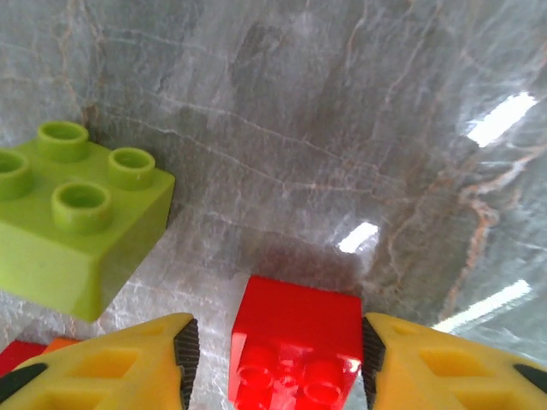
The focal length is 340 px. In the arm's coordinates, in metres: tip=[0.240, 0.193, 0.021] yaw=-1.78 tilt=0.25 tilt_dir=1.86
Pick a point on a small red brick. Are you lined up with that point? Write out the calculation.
Small red brick: pixel (299, 333)
Going straight down, the gripper lands at: (278, 327)
Offset right in the image ≈ 0.008 m
Offset up in the image ≈ 0.012 m
Image right, in the arm's axes = (cos(yaw), sin(yaw)) = (cos(-1.78), sin(-1.78)) = (-0.208, -0.978)
Image up, in the arm's axes = (-sin(yaw), cos(yaw)) = (0.978, -0.208)
Move = offset right × image right + offset up × image up = 0.008 × (-0.208, -0.978) + 0.012 × (0.978, -0.208) = (0.010, -0.010) m
Goal = tip + move = (0.240, 0.193) + (0.010, -0.010) = (0.250, 0.183) m
Length of the move = √(0.010² + (-0.010)²) = 0.014 m
Lined up (within 0.02 m)? 0.014 < 0.02, so yes
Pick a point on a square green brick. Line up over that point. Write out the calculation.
Square green brick: pixel (77, 231)
Going straight down, the gripper lands at: (278, 327)
Offset right in the image ≈ -0.030 m
Offset up in the image ≈ 0.046 m
Image right, in the arm's axes = (cos(yaw), sin(yaw)) = (cos(-1.78), sin(-1.78)) = (-0.208, -0.978)
Image up, in the arm's axes = (-sin(yaw), cos(yaw)) = (0.978, -0.208)
Move = offset right × image right + offset up × image up = -0.030 × (-0.208, -0.978) + 0.046 × (0.978, -0.208) = (0.051, 0.020) m
Goal = tip + move = (0.240, 0.193) + (0.051, 0.020) = (0.291, 0.213) m
Length of the move = √(0.051² + 0.020²) = 0.055 m
Lined up to begin with (within 0.02 m)? 0.055 ≥ 0.02, so no
